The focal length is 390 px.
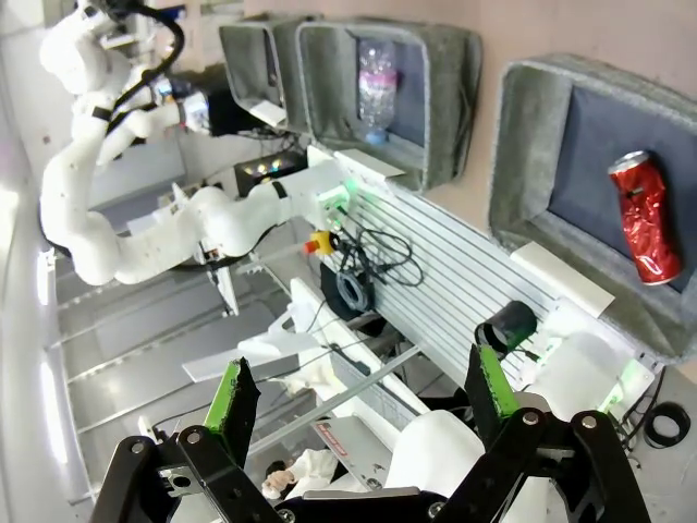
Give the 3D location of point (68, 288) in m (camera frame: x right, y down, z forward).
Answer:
(-3.239, 0.213, 3.802)

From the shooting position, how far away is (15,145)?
3396 mm

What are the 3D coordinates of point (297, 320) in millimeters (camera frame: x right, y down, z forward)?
(-174, 179, 1378)

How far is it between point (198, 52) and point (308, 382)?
171.0 cm

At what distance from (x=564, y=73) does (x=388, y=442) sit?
1.218m

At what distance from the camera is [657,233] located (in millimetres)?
302

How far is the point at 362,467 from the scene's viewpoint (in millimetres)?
1153

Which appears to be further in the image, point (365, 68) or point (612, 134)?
point (365, 68)

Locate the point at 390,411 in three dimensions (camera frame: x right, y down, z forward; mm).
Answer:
(126, 416, 1115)

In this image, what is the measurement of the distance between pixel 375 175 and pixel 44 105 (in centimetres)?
520.0

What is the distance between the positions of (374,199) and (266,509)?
95.3 centimetres

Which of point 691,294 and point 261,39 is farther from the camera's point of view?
point 261,39

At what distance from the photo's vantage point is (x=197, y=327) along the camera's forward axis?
3.750 meters

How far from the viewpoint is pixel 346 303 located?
1.258 metres

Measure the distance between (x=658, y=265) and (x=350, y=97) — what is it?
570 millimetres

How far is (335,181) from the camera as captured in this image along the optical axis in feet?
3.480

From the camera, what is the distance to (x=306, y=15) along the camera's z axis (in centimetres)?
67.5

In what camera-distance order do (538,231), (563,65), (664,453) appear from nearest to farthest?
(563,65)
(538,231)
(664,453)

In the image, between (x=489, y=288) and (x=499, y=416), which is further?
(x=489, y=288)

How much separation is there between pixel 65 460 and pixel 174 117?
270.2 cm

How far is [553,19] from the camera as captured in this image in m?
0.332

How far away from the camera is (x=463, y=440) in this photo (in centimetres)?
45.5

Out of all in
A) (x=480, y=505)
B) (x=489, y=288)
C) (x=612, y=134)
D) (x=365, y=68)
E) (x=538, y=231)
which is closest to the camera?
(x=480, y=505)
